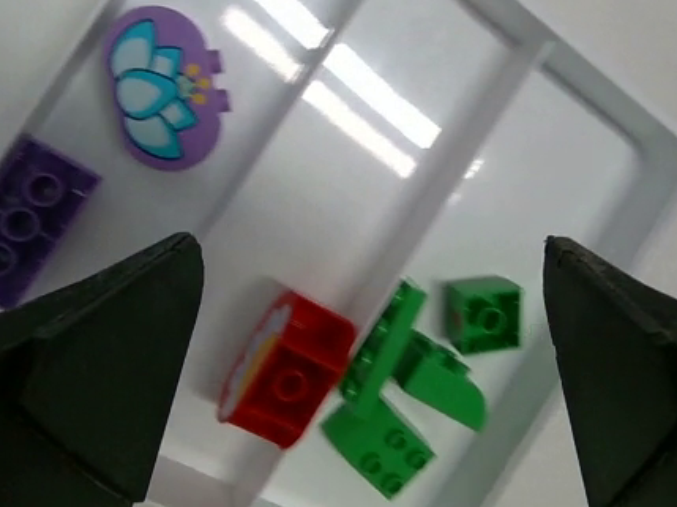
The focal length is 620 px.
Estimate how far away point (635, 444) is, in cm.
9.2
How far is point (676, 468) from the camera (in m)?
0.079
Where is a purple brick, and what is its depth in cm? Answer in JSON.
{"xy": [37, 190], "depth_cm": 23.9}
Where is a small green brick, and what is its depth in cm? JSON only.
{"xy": [483, 307], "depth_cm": 30.2}
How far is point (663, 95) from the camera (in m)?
0.346
